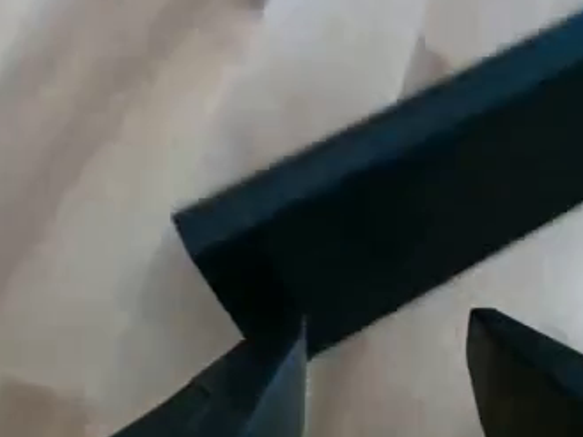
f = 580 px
Operator: depth from camera for the spot at pixel x=156, y=138
In millimeters, please. No need to be exact.
Robot: About 135 mm.
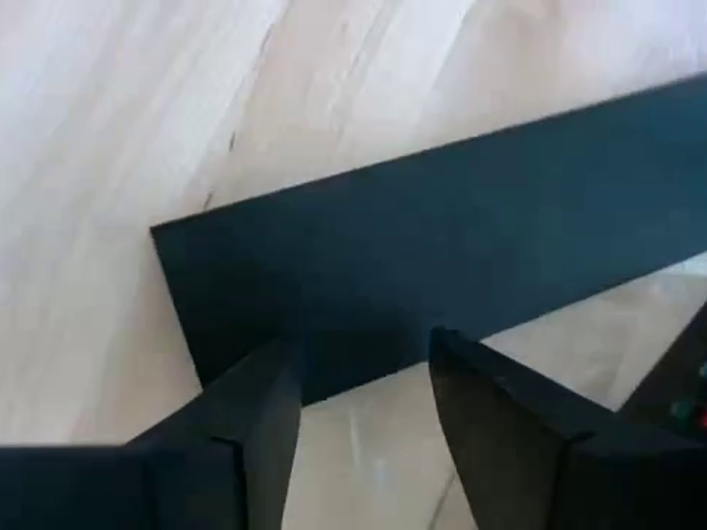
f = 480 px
Operator: depth from camera for the spot at pixel x=684, y=59
In millimeters, please. No need to be exact.
Robot: About 164 mm.
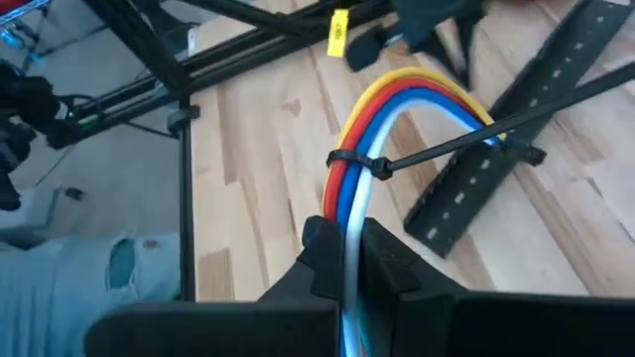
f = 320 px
Operator: depth from camera for the spot at pixel x=122, y=180
In millimeters, please. No need to be exact.
Robot: About 1691 mm.
